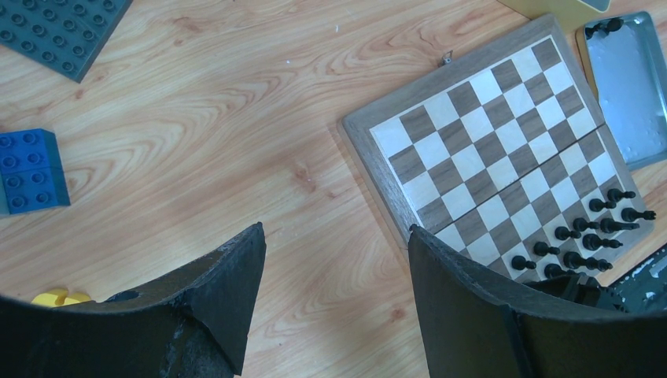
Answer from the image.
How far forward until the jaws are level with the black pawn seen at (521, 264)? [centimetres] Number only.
8.5
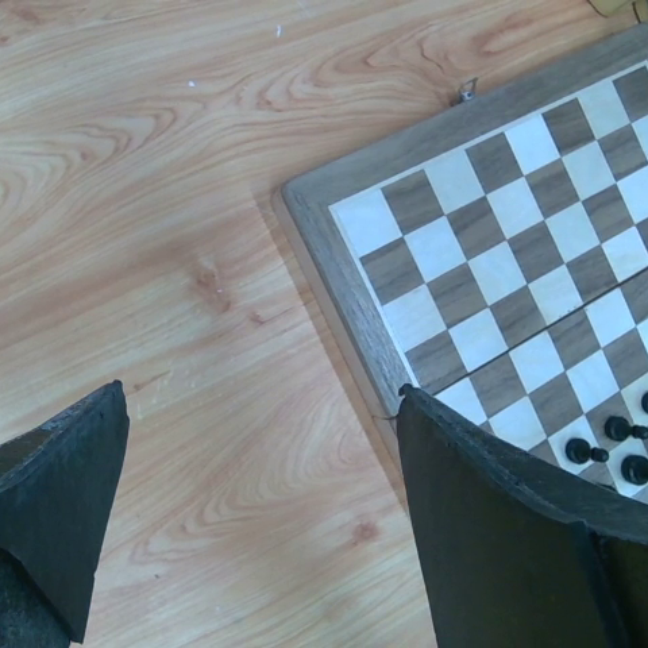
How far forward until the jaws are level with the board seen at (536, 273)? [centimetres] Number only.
16.9
